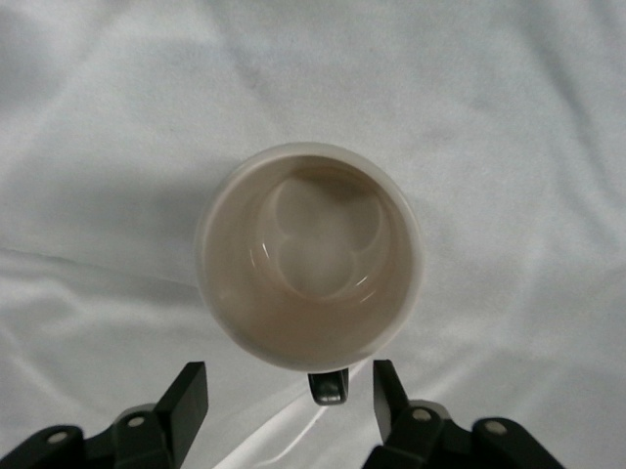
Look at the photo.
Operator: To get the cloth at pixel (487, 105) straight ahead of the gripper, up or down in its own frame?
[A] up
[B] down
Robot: A
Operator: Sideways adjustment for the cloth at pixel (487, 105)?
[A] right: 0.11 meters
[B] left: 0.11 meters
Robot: A
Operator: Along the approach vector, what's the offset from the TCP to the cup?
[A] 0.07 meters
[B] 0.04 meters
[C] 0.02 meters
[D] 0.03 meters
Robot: A
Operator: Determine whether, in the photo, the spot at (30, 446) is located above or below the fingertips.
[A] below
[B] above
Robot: A
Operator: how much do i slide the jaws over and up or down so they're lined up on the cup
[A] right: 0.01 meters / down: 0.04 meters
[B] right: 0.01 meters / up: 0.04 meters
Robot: B
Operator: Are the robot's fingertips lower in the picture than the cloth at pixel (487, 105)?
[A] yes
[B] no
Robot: A
